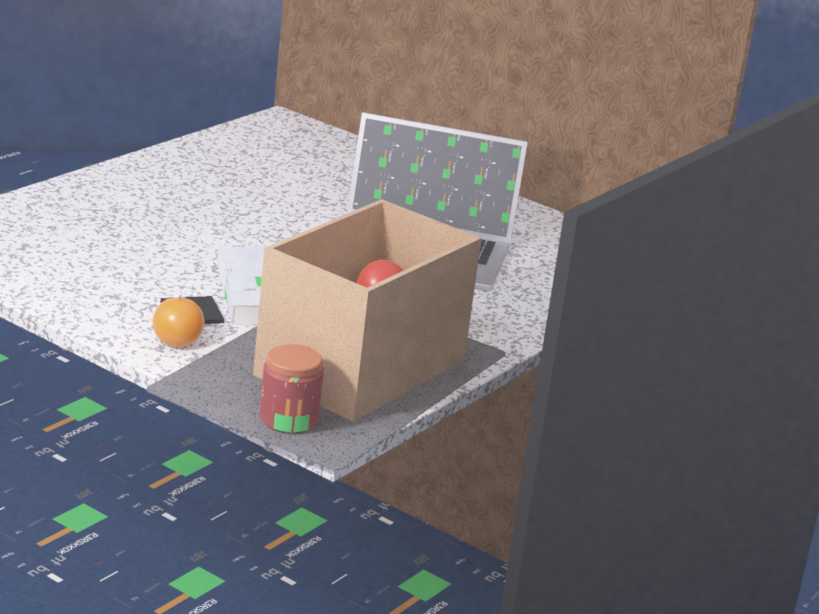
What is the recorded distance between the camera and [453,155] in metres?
3.557

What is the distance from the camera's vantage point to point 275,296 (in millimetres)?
2932

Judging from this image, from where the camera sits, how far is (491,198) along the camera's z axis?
356.1cm

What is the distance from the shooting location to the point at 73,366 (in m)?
4.696

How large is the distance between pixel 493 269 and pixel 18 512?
127.5 cm

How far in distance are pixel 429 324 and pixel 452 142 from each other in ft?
2.118

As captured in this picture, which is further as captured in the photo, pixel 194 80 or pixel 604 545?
pixel 194 80

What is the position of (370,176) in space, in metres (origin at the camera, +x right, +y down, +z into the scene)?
(-0.073, -0.245, 3.592)

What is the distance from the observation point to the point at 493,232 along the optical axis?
357.3 centimetres

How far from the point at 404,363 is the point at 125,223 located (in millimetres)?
755

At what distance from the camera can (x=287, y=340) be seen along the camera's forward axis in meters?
2.945

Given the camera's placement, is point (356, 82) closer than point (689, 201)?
No

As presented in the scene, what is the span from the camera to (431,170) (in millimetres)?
3570

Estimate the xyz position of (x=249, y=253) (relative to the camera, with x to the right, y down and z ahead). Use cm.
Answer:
(-27.8, -9.3, 333.7)

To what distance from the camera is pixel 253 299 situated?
3.175 metres

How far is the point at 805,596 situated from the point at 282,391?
1.749 metres

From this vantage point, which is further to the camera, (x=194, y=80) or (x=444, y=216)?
(x=194, y=80)

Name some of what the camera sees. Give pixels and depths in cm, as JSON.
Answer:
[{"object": "jar", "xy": [291, 388], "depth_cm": 281.8}]
